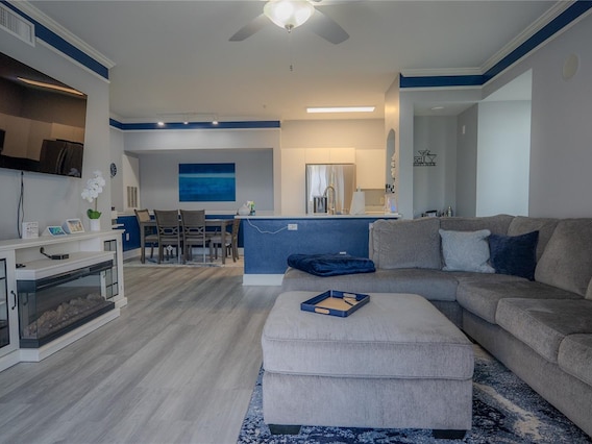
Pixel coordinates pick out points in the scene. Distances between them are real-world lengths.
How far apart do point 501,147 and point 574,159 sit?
1823 mm

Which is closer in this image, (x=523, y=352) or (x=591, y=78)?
(x=523, y=352)

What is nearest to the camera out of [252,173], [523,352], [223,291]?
[523,352]

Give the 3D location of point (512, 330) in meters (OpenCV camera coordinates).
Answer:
(1.23, 0.62, 1.95)

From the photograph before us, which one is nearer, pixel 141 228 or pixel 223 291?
pixel 223 291

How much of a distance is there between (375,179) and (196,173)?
404 centimetres

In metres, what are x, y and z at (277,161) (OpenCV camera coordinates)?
(-0.37, -1.24, 7.00)

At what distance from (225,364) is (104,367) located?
81cm

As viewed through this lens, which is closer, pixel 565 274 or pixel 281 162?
pixel 565 274

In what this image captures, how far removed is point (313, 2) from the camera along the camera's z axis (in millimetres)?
2530

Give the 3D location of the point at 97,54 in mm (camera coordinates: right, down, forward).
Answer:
(-2163, -1824, 3757)

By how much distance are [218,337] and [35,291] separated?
133cm

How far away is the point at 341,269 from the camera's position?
2902 mm

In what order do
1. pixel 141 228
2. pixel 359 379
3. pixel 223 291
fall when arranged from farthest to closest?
1. pixel 141 228
2. pixel 223 291
3. pixel 359 379

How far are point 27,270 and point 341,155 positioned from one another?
558cm

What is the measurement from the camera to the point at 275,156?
276 inches

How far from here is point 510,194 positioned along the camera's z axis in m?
4.54

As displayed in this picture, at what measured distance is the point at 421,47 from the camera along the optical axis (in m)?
3.75

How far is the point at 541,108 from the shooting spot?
10.7 feet

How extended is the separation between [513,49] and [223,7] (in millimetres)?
3077

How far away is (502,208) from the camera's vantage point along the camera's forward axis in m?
4.56

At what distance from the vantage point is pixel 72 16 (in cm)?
304

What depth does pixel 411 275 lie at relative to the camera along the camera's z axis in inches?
111
